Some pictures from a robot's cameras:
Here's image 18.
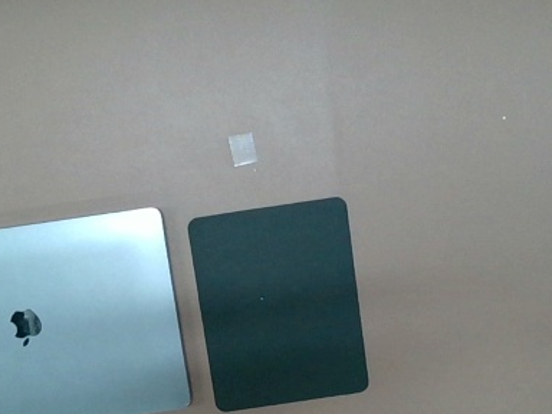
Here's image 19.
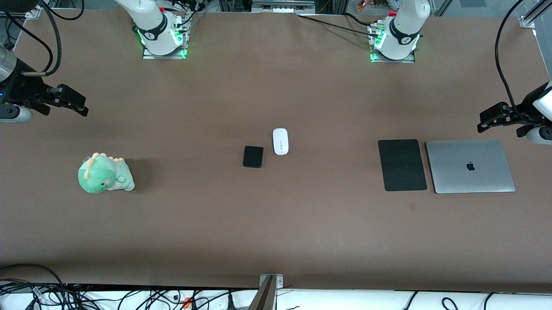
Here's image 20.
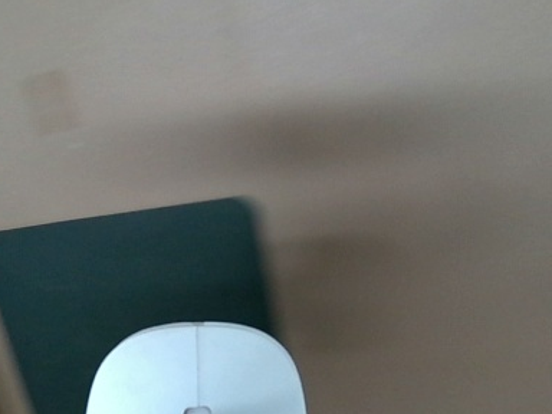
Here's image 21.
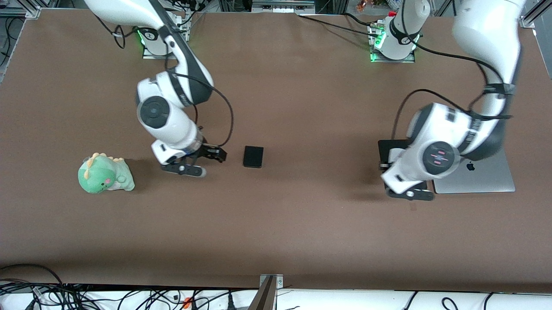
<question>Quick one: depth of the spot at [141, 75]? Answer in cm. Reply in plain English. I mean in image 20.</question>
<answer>I'd say 28 centimetres.</answer>
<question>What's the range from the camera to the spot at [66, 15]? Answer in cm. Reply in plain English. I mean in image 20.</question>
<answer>Around 27 centimetres.</answer>
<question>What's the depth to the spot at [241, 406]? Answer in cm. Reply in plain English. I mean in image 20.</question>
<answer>14 centimetres, roughly.</answer>
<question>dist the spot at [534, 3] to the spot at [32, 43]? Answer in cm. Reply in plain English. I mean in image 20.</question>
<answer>Just about 24 centimetres.</answer>
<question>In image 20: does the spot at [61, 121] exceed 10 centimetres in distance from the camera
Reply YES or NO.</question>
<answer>YES</answer>
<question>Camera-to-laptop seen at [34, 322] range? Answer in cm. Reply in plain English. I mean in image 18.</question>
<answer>That's 55 centimetres.</answer>
